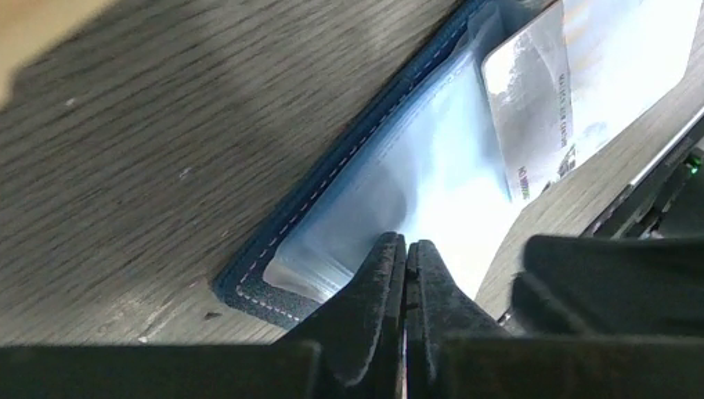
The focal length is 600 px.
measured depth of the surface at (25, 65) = 7.2 centimetres.
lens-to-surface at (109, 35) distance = 7.7 centimetres.
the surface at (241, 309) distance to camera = 12.7 centimetres.
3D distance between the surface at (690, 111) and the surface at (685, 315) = 29.0 centimetres.
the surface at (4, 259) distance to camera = 8.6 centimetres.
